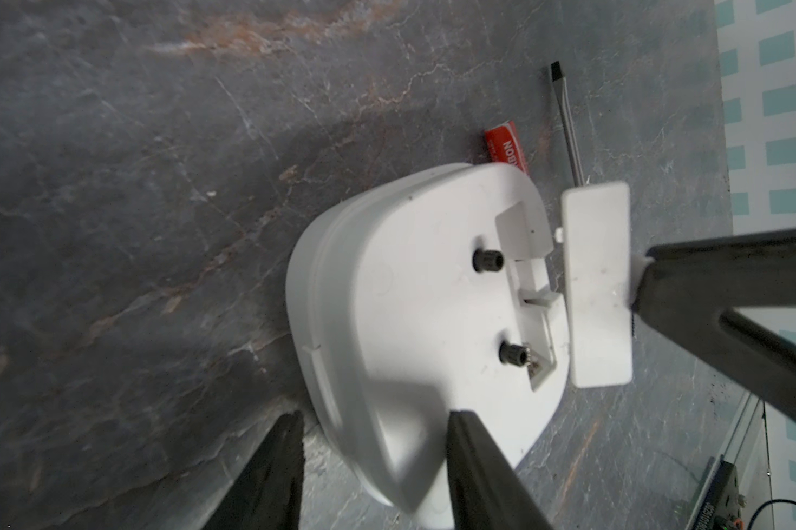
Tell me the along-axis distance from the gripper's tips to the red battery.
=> 9.9 cm along the approach axis.
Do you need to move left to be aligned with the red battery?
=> No.
